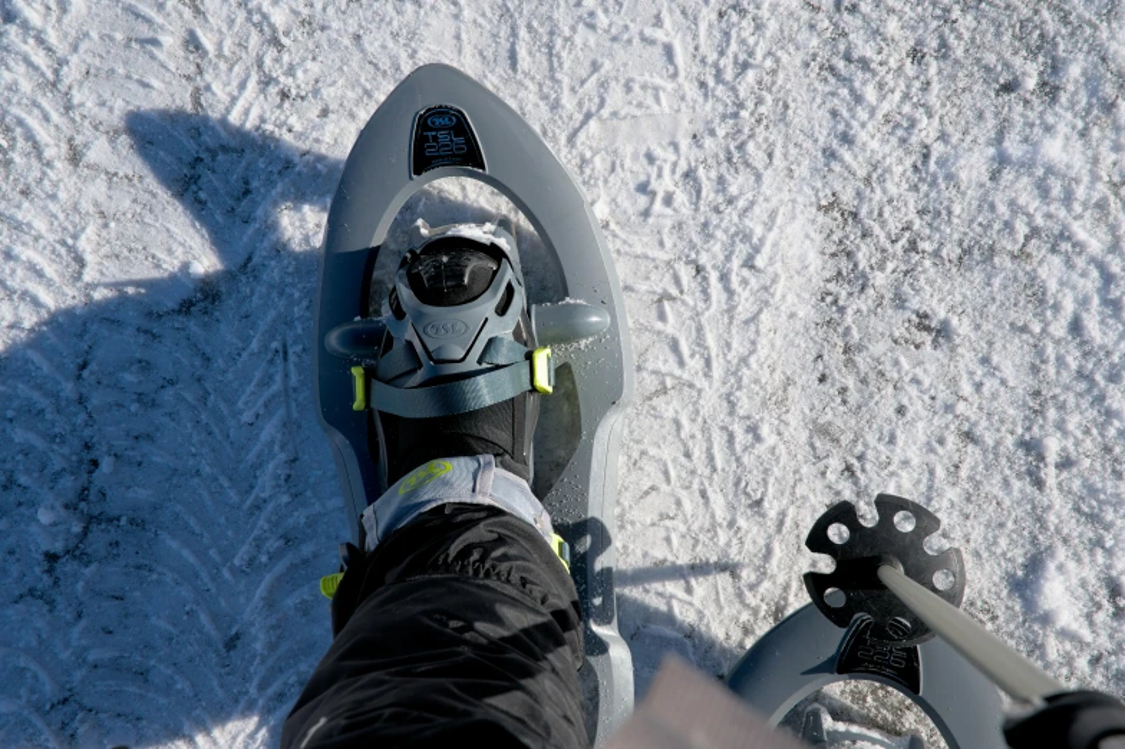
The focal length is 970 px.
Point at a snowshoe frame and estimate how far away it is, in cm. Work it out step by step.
Position in the image: (583, 266)
Edge pixels: (405, 82), (629, 708)
Span in the image = sqrt((629 - 405)**2 + (708 - 82)**2) = 665 px
True span ~ 46.2 cm
Distance from the camera = focal length * true span / span in the image = 970 * 46.2 / 665 = 67.4 cm
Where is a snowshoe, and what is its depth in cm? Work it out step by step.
Position in the image: (479, 329)
Edge pixels: (393, 93), (617, 719)
Span in the image = sqrt((617 - 393)**2 + (719 - 93)**2) = 665 px
True span ~ 45.8 cm
Distance from the camera = focal length * true span / span in the image = 970 * 45.8 / 665 = 66.8 cm
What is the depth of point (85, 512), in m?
0.710
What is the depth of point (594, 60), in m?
0.705
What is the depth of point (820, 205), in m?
0.701
